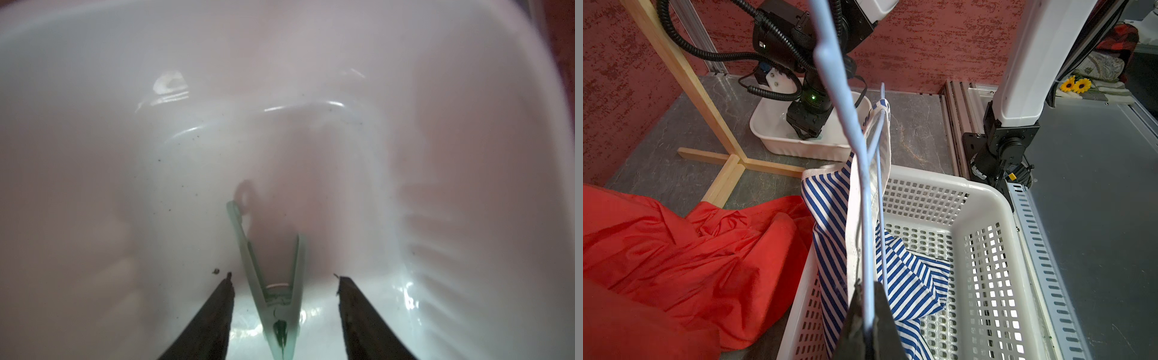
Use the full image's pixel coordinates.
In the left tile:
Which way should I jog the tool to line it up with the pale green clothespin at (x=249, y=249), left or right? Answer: That's left.
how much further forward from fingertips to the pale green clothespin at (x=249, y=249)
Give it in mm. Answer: The pale green clothespin at (x=249, y=249): 16 mm.
